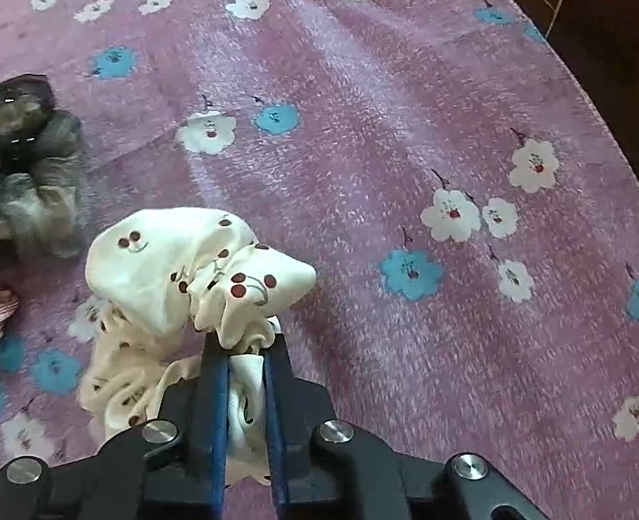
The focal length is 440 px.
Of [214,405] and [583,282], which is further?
[583,282]

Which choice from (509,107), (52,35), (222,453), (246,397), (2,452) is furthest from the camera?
(52,35)

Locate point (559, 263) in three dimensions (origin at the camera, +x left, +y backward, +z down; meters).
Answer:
(-0.102, -0.164, 0.003)

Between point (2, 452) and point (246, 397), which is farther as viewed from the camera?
point (2, 452)

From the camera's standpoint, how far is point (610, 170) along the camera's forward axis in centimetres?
17.6

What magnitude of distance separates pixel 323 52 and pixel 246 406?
171 mm

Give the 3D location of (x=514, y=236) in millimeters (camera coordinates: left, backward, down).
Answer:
(-81, -168, -8)

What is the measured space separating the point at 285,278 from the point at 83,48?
0.204 metres

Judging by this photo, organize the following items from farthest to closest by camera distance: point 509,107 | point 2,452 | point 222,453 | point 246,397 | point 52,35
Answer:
1. point 52,35
2. point 509,107
3. point 2,452
4. point 246,397
5. point 222,453

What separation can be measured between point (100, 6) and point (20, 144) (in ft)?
0.484

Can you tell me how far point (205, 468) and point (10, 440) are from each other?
12.8cm

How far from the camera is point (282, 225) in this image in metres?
0.171

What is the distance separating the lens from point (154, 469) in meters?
0.069

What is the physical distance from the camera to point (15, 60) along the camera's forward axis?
0.208 meters

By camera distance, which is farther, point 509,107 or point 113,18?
point 113,18

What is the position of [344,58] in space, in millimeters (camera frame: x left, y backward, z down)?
(-15, -200, -98)

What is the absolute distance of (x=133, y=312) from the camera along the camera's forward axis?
0.367 feet

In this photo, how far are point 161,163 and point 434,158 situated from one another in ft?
0.390

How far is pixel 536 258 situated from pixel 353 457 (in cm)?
12.8

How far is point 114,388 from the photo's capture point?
4.46 inches

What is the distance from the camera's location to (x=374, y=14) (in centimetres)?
21.4

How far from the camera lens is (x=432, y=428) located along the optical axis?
0.145 metres

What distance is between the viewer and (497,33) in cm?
20.4
